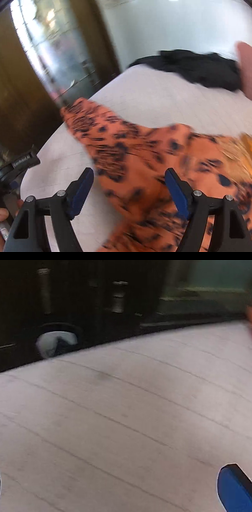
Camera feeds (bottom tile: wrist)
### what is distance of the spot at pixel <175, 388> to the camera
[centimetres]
20.1 centimetres

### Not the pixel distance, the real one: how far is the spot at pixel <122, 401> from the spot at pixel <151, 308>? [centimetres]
50.4 centimetres

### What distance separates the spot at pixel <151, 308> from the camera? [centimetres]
64.4 centimetres

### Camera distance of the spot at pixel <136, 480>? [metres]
0.157 metres

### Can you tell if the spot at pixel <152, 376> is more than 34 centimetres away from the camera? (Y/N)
N

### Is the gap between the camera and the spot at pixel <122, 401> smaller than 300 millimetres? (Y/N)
Y

